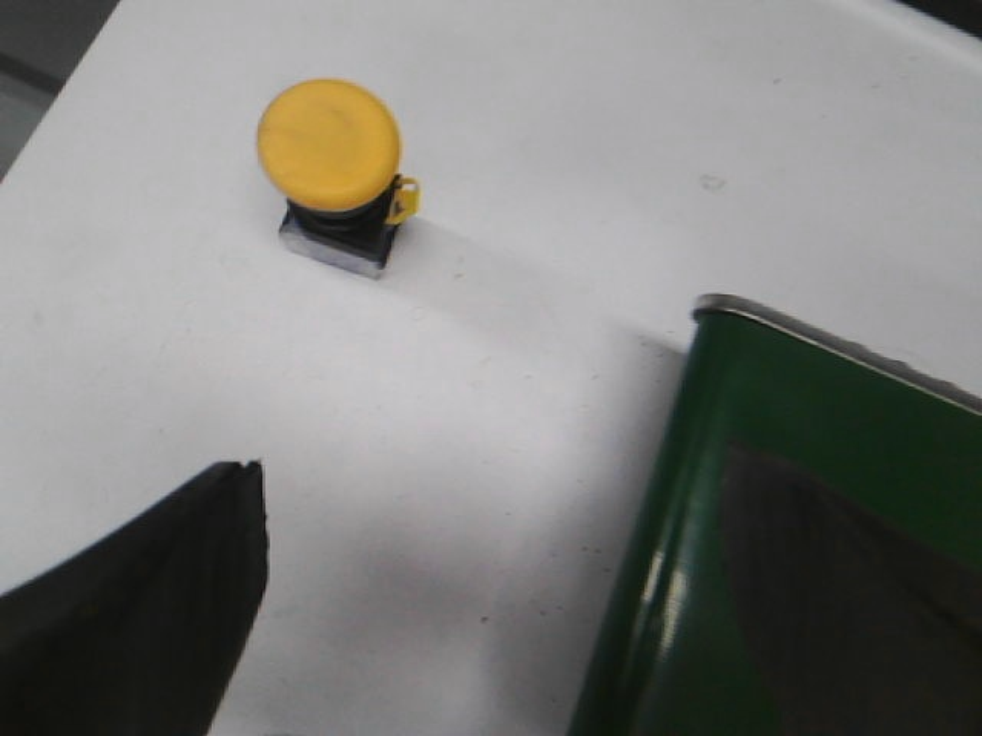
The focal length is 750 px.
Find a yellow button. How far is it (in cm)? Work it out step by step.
Location: (329, 134)
Endpoints: (258, 145), (399, 145)
Span in pixels = 399 - 258 = 141 px
Real span ≈ 3.7 cm
Depth = focal length * real span / span in pixels = 750 * 3.7 / 141 = 19.7 cm
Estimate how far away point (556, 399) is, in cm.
26.7
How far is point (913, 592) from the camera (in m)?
0.075
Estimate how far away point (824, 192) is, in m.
0.300
